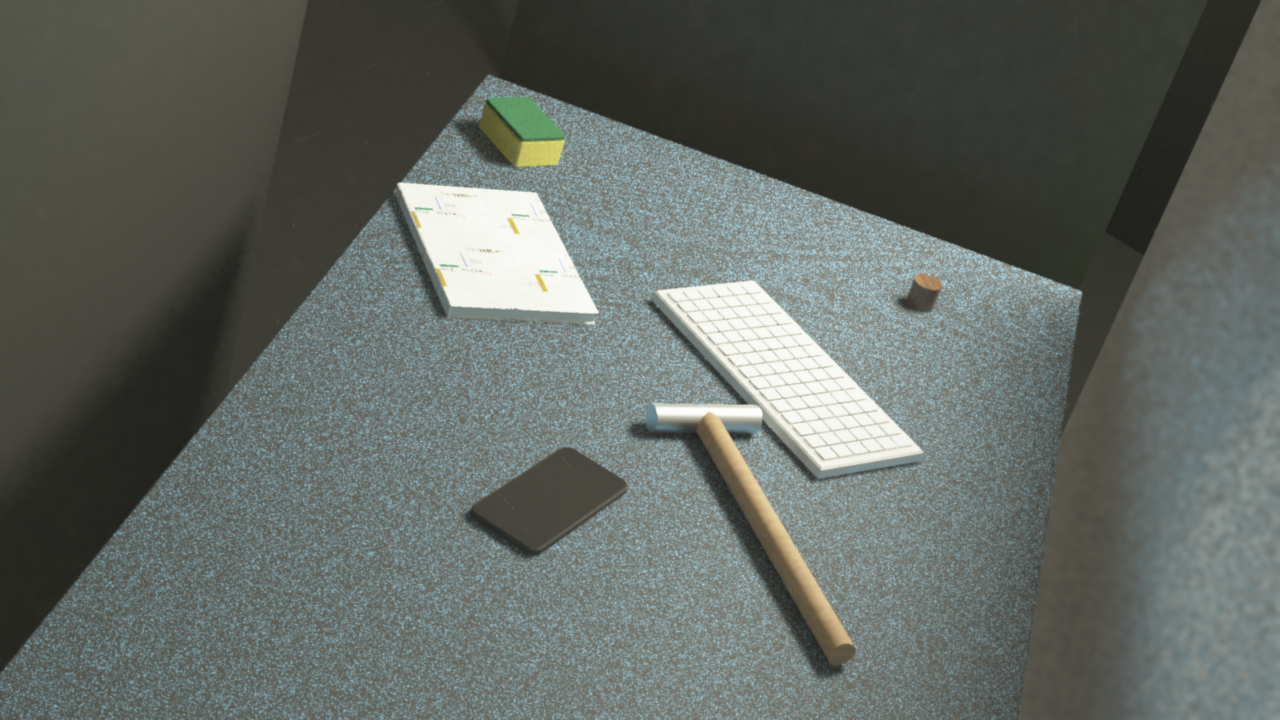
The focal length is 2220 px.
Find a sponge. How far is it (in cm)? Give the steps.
Location: (522, 131)
Endpoints: (490, 98), (552, 164)
Size in the image = √((552 - 490)² + (164 - 98)²) = 91 px
Actual size ≈ 10.2 cm
Depth = focal length · actual size / size in the image = 2220 · 10.2 / 91 = 248.8 cm
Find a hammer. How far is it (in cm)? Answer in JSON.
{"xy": [756, 509], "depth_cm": 198.2}
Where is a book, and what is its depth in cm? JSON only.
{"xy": [494, 255], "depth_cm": 224.2}
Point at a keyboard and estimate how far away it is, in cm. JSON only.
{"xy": [787, 379], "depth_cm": 219.1}
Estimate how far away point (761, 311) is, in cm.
228.8
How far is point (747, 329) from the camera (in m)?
2.25
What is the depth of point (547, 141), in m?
2.44
